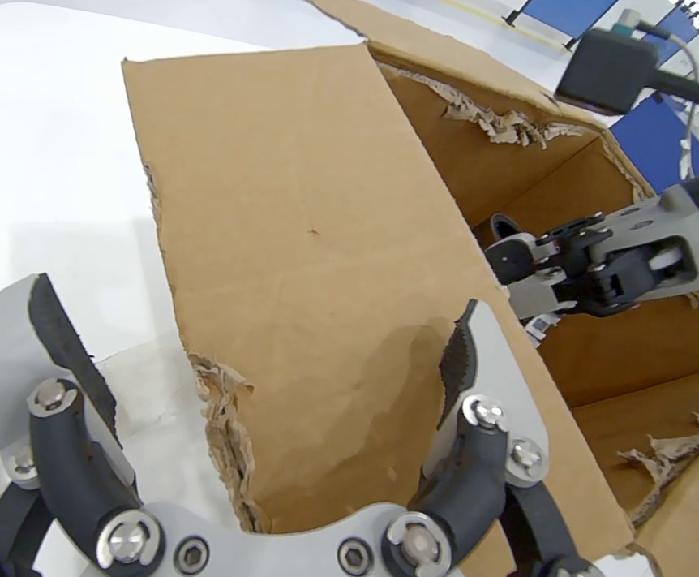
Next, the distance between the box at x=659, y=368 and the spot at pixel x=391, y=297.
Answer:
34.2 cm
Can you see whether the spot at pixel x=307, y=346 or the box at x=659, y=368 is farther from the camera?
Answer:
the box at x=659, y=368
Give the depth of the spot at pixel x=274, y=98 relative to the camera.
Answer:
15.1 cm
In this picture, how far from the camera is the spot at pixel x=114, y=456?
Answer:
7.4 cm
The spot at pixel x=366, y=117 is how far from the spot at pixel x=307, y=346?
Answer:
10.4 cm
